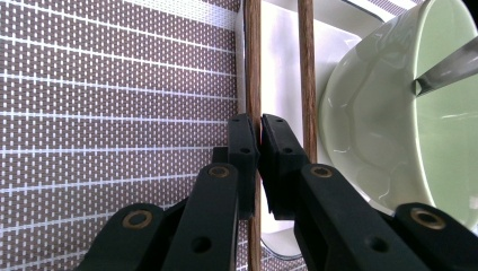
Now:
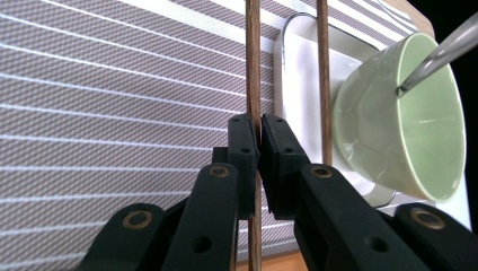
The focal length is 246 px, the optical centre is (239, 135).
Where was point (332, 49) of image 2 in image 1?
[318, 20]
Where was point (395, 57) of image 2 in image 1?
[409, 32]
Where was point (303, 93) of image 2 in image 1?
[281, 83]
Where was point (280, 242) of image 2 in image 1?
out of view
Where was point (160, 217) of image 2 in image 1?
on the gripper
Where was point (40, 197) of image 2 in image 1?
out of view
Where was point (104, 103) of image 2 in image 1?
out of view
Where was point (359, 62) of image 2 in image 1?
[357, 38]
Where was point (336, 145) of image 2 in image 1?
[325, 149]
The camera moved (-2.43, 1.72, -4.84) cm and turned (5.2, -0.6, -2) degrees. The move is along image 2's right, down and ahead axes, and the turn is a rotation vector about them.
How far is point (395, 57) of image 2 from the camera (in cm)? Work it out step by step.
Match in image 1: (409, 32)
Lens distortion: small
With the camera's turn undone = (409, 32) rotated by (-5.2, 0.6, 2) degrees = (410, 63)
Disparity in x = 410 - 395 = 15 px
Pixels from centre = 410 - 239 = 171 px
Depth = (focal length * move right - pixels from centre * move ahead) / disparity = (246 * (-2.43) - 171 * (-4.84)) / 15 = (-597.78 - (-827.64)) / 15 = 229.86 / 15 = 15.3 cm
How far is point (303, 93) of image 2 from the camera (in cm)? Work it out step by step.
Match in image 1: (281, 83)
Lens distortion: small
With the camera's turn undone = (281, 83) rotated by (-5.2, 0.6, 2) degrees = (284, 107)
Disparity in x = 284 - 303 = -19 px
Pixels from centre = 284 - 239 = 45 px
Depth = (focal length * move right - pixels from centre * move ahead) / disparity = (246 * (-2.43) - 45 * (-4.84)) / (-19) = (-597.78 - (-217.8)) / (-19) = -379.98 / (-19) = 20.0 cm
